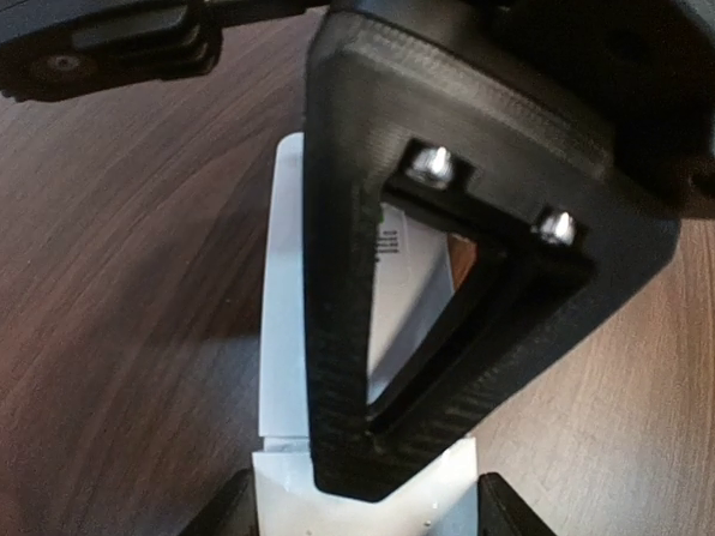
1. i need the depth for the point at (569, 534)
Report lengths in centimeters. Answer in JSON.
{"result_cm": 9.3}
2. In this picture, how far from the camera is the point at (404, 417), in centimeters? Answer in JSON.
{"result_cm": 6.9}
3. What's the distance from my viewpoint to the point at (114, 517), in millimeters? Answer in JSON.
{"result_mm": 91}
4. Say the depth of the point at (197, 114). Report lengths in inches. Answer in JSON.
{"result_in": 6.9}
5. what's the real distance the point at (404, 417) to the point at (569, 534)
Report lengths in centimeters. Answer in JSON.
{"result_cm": 8.2}
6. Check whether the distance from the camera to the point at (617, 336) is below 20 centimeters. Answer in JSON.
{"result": true}
